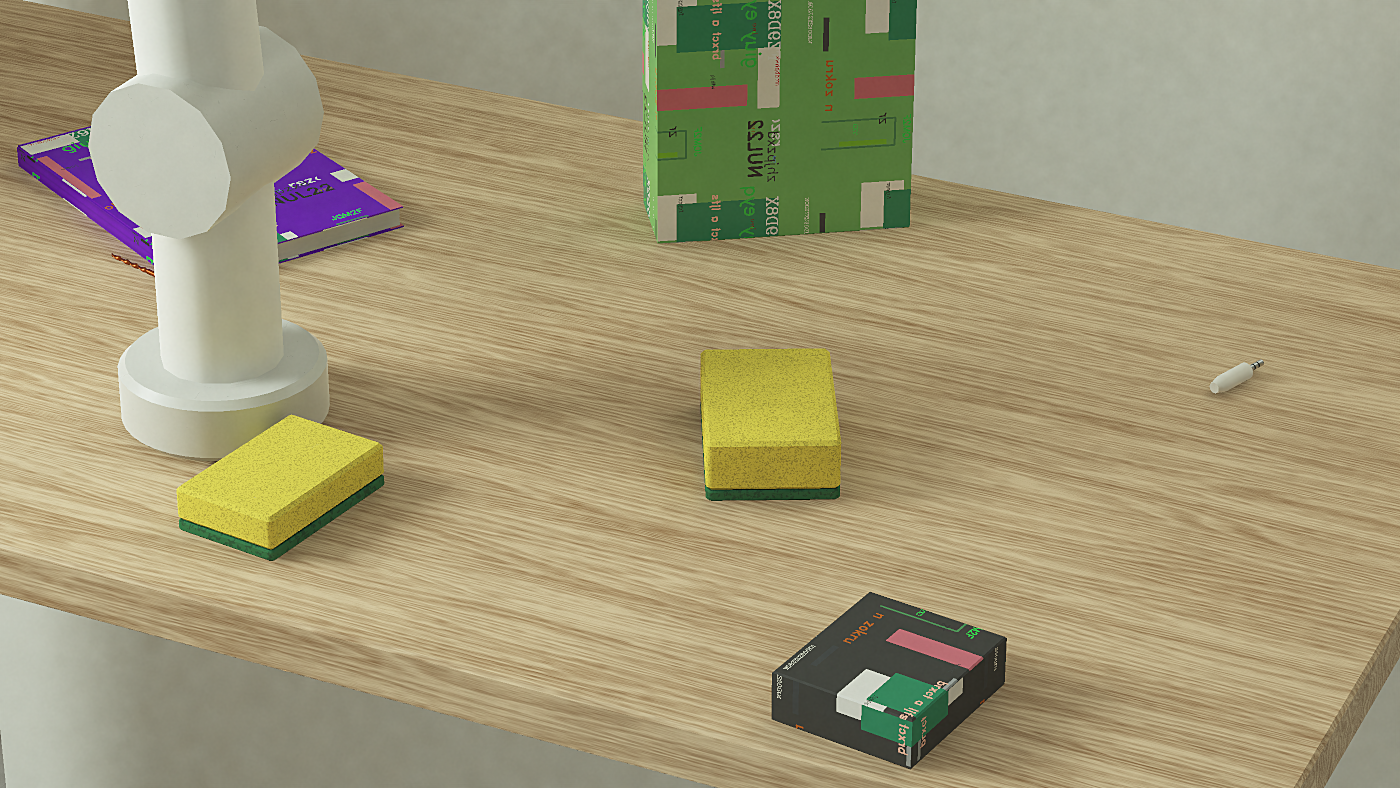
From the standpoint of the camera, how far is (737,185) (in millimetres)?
2097

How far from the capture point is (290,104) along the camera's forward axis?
1.84m

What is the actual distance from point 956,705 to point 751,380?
11.42 inches

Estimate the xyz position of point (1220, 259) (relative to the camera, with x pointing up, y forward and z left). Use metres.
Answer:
(0.077, 2.092, -0.296)

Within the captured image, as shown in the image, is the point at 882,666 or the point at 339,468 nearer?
the point at 882,666

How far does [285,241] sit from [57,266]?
130 mm

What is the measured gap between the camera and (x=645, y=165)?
213.5cm

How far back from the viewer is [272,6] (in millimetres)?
2592

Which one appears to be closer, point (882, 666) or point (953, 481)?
point (882, 666)

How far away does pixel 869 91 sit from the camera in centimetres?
208.3

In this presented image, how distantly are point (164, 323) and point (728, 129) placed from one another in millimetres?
371

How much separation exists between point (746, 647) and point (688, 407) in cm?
24.0

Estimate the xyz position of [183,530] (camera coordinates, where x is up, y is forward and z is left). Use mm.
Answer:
(-67, 1815, 255)

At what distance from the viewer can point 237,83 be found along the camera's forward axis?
71.34 inches

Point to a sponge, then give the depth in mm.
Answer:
[769,425], 1845 mm

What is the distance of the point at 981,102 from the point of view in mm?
2376

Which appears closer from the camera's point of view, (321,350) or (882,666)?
(882,666)

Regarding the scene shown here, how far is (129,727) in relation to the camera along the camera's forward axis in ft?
9.72
